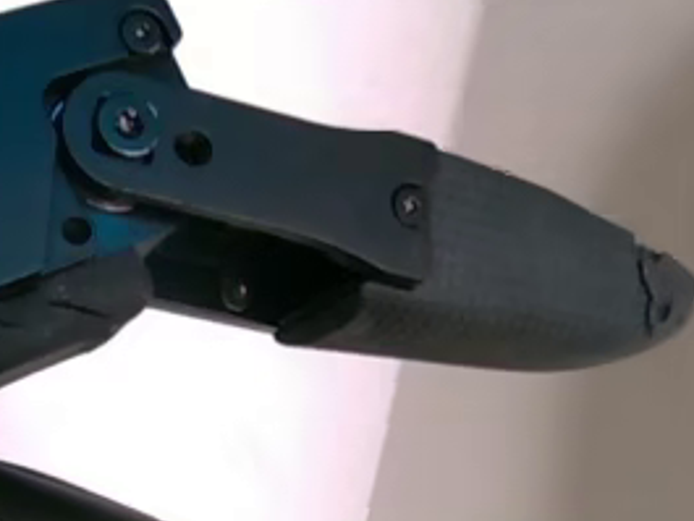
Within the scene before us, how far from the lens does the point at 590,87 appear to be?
1.048 metres

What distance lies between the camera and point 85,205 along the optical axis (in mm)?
85

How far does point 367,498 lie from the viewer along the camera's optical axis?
0.785 meters

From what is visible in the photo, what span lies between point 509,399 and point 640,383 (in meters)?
0.102

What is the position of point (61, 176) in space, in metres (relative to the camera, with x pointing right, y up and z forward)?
(-0.024, 0.007, 0.085)

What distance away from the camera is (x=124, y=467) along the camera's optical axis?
16.38 inches

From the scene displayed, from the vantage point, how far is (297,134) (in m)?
0.095

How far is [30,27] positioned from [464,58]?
2.910 ft

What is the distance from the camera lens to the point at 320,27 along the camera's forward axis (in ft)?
1.941

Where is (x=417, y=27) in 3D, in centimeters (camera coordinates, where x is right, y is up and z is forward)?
(4.9, 17.2, 78.5)

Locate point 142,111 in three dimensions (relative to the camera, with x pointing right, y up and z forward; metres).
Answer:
(-0.018, 0.013, 0.087)

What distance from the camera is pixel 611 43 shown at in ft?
3.527

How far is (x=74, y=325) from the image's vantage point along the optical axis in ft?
0.277

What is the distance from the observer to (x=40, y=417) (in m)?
0.356

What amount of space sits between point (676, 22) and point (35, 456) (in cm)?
89.5
